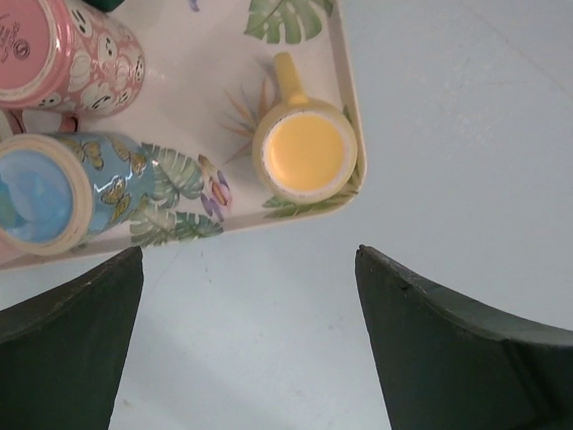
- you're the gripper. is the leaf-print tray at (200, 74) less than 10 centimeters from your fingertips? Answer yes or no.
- no
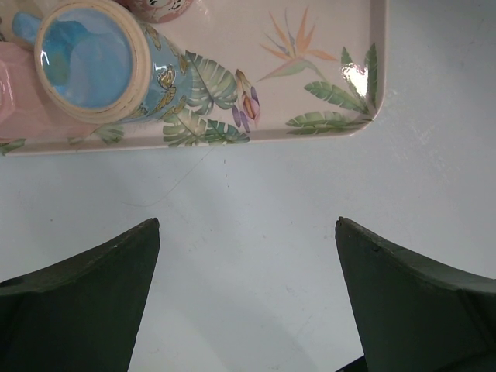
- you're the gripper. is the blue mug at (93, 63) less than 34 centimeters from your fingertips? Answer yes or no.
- yes
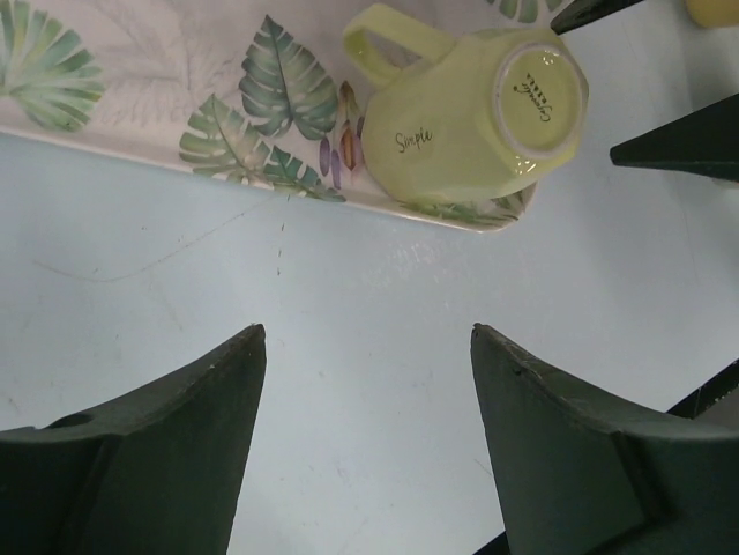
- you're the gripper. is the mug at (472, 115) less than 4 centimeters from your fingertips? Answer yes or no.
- no
